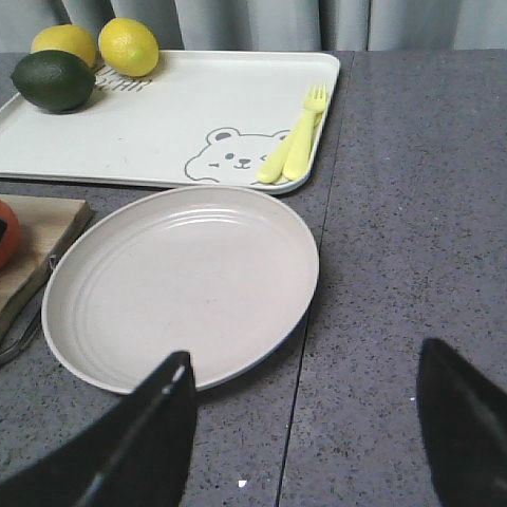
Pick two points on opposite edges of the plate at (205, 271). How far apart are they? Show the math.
True size ~ 19.2 cm
Edge pixels: (43, 296), (316, 281)
Size in the image = sqrt((316 - 43)**2 + (296 - 281)**2) = 273 px
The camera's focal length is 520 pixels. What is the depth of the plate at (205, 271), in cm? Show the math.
Depth = focal length * true size / size in the image = 520 * 19.2 / 273 = 36.6 cm
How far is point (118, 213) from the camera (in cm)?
42.9
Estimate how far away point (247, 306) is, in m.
0.375
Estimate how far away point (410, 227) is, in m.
0.422
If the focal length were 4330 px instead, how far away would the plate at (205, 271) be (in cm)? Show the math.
Depth = focal length * true size / size in the image = 4330 * 19.2 / 273 = 304.5 cm
